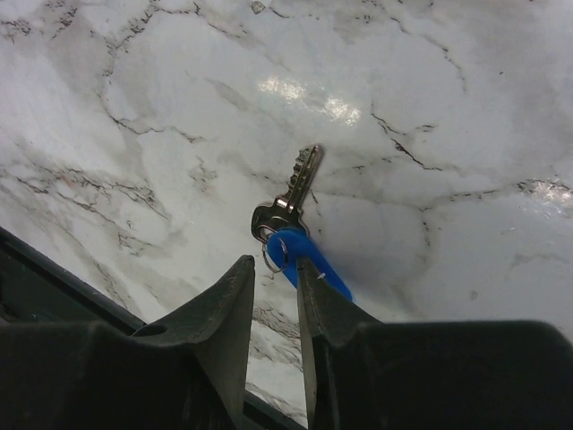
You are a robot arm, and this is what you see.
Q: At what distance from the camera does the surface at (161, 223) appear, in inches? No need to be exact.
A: 7 inches
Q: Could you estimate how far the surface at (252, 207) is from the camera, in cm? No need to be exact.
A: 15 centimetres
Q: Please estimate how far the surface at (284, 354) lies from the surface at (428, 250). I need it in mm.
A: 107 millimetres
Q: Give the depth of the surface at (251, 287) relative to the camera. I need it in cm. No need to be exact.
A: 14 centimetres
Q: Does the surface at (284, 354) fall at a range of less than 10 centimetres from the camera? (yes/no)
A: no
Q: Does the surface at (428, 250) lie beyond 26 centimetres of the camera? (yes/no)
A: no
